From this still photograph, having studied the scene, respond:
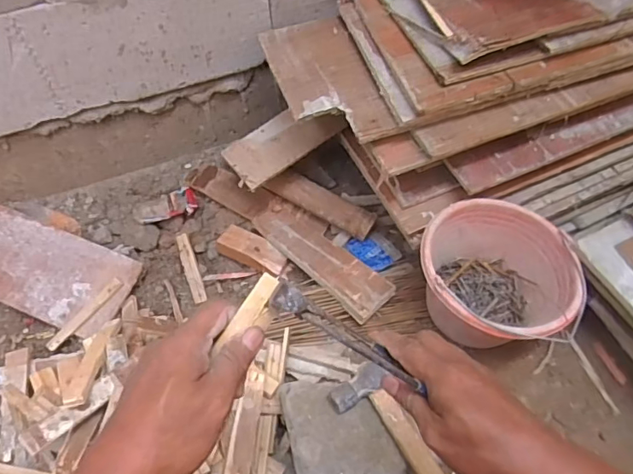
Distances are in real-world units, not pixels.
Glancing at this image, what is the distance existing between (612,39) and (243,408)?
2.745 feet

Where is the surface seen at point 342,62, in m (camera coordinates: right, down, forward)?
(0.046, -0.309, 0.898)

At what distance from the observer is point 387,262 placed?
101.5 cm

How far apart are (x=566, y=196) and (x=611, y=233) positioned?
173 mm

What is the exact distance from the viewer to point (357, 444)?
705 mm

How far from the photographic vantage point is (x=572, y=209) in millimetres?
1000

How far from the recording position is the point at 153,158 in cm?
110.1

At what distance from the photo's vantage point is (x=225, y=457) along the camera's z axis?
2.374 feet

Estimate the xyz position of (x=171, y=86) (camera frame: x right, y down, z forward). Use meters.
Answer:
(-0.280, -0.292, 0.983)

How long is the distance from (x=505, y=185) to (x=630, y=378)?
1.279 ft

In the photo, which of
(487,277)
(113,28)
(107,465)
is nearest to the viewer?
(107,465)

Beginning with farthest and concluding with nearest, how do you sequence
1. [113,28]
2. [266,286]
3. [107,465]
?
[113,28] > [266,286] > [107,465]

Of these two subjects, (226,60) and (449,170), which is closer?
(449,170)

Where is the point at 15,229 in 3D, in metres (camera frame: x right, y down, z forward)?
(-0.574, -0.014, 0.969)

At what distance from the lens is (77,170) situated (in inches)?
41.54

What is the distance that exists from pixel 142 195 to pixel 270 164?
0.322 metres

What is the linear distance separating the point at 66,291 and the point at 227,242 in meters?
0.303

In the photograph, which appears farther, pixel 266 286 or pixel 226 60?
pixel 226 60

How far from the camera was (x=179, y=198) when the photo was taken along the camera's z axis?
3.528 feet

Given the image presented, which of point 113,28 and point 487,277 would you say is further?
point 487,277

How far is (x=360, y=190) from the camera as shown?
1138 mm

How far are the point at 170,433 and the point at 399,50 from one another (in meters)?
0.730

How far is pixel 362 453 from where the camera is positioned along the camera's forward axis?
698 millimetres
